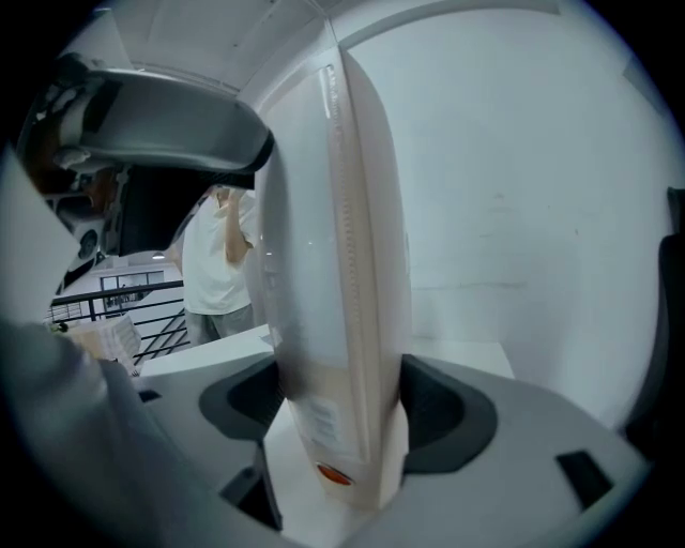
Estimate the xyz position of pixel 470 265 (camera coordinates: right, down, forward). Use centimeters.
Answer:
(29.3, -2.1, 32.4)

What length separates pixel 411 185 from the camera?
384 millimetres

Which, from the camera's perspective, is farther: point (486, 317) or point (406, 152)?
point (406, 152)

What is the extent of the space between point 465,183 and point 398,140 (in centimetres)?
23.2

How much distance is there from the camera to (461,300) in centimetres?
33.9

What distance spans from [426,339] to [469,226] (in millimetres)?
308

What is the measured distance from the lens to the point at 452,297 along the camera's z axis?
1.158 ft

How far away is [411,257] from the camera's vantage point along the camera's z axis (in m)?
0.406

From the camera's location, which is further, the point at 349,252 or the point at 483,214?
the point at 483,214

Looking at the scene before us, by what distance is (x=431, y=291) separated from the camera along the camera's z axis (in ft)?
1.252

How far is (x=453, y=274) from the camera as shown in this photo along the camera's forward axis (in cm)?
34.9

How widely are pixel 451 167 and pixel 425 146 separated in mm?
98

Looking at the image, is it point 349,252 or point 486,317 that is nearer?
point 349,252

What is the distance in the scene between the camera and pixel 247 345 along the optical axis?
0.435m

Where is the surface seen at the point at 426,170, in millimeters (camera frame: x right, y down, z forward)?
(213, -274, 355)

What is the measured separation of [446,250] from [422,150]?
0.284 m

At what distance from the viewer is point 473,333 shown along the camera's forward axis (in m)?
0.323
